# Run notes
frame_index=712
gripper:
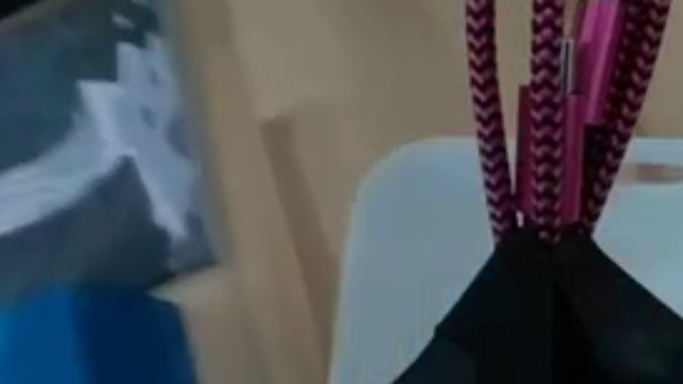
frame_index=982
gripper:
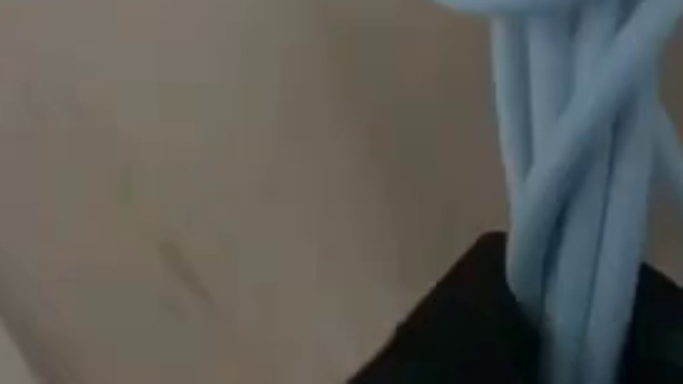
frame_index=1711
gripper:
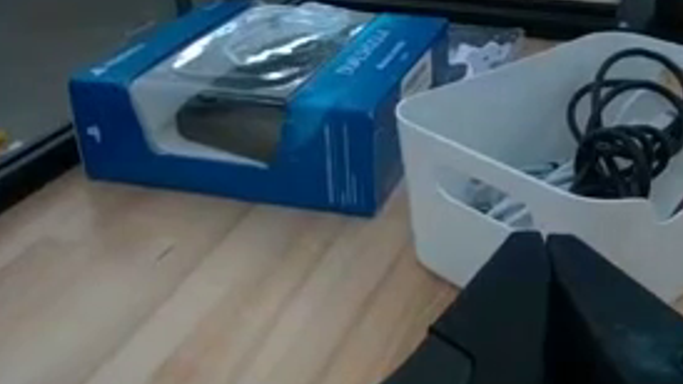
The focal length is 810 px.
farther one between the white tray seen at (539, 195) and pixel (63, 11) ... Pixel (63, 11).
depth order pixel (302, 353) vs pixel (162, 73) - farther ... Pixel (162, 73).
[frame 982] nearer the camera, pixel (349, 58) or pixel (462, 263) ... Pixel (462, 263).
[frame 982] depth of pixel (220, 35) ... 12cm.
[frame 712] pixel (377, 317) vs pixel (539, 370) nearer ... Pixel (539, 370).
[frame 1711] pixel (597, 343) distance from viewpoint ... 8cm.
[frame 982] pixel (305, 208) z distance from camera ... 12cm.
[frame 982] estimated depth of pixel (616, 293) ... 8cm.
